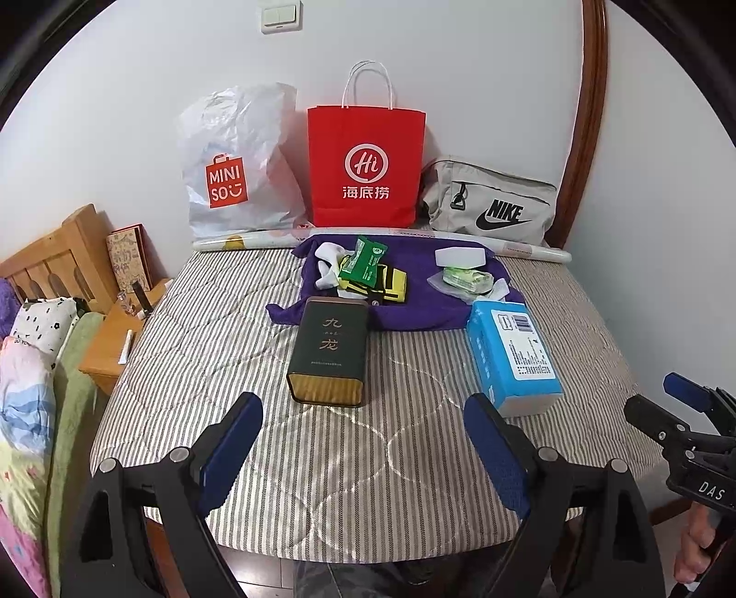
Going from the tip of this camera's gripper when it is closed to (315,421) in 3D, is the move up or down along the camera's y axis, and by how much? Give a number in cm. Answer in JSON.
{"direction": "down", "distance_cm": 8.0}

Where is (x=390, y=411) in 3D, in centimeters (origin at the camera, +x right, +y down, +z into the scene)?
(3.1, 10.6, 31.5)

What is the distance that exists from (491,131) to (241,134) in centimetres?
57.6

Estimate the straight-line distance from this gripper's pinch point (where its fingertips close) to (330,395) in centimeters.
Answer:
17.8

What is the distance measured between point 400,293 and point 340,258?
0.362 feet

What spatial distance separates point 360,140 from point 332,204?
0.154 m

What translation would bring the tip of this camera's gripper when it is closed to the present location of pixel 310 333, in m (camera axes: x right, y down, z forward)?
(-0.059, -0.019, 0.180)

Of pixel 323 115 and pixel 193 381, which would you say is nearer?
pixel 193 381

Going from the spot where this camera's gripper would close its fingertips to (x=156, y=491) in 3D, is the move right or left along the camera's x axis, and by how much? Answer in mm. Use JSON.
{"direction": "left", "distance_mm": 57}

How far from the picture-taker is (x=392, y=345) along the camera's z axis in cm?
38.8

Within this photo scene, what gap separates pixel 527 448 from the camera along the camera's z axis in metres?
0.072

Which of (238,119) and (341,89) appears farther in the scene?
(341,89)

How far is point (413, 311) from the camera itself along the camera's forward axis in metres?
0.386

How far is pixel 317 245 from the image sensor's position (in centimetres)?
49.7

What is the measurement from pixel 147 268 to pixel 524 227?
1063 mm

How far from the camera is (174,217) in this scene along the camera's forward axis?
0.634 m

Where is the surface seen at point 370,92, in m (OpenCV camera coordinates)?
(0.015, -0.504, 0.478)

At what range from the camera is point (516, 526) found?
21.0 centimetres

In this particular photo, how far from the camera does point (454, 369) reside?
362 millimetres

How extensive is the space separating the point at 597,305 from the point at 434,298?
0.554m

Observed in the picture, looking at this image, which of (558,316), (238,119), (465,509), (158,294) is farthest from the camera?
(158,294)

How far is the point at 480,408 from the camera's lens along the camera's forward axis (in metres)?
0.100

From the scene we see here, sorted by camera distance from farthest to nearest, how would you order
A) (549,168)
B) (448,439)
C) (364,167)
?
(549,168), (364,167), (448,439)

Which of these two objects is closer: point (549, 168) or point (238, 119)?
point (238, 119)

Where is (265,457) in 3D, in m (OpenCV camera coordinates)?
(-0.106, 0.149, 0.265)

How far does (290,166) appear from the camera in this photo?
541mm

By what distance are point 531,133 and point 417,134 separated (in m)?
0.372
